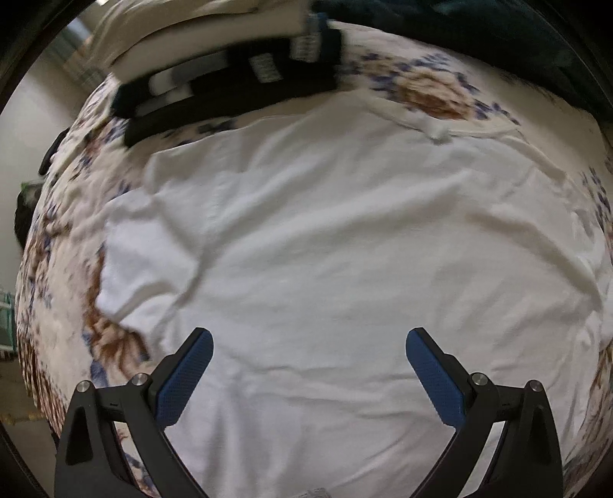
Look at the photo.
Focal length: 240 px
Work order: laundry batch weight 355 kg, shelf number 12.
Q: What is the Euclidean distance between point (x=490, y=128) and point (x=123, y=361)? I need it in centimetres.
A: Estimated: 45.1 centimeters.
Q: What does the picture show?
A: A gripper is held over a white shirt spread on a floral-patterned cover, with a stack of folded fabric items behind it.
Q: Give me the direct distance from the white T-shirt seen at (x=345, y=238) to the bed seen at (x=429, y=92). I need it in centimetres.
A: About 20.1 centimeters, straight-line.
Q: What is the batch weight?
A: The batch weight is 355 kg.
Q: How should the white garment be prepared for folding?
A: Smooth out the wrinkles first.
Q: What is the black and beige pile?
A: A stack of folded fabric items.
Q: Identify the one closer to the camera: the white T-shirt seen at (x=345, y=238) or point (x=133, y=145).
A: The white T-shirt seen at (x=345, y=238), by the look of it.
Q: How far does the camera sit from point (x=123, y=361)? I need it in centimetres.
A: Its depth is about 16.1 centimeters.
